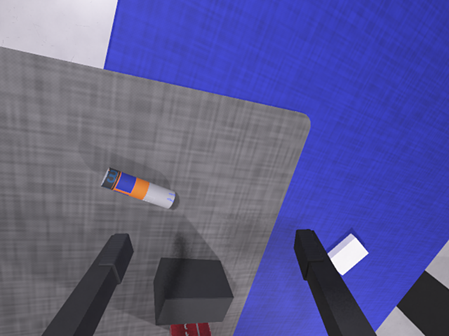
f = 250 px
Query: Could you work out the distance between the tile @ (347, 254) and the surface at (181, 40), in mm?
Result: I'd say 368 mm.
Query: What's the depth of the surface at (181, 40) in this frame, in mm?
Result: 205 mm, roughly.
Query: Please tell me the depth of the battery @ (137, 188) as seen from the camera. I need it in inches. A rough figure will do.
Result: 9 in from the camera.
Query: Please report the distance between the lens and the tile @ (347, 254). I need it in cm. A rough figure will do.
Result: 38 cm.
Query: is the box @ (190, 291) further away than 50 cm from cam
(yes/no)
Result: No
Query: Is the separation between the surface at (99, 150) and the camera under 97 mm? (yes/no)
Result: No
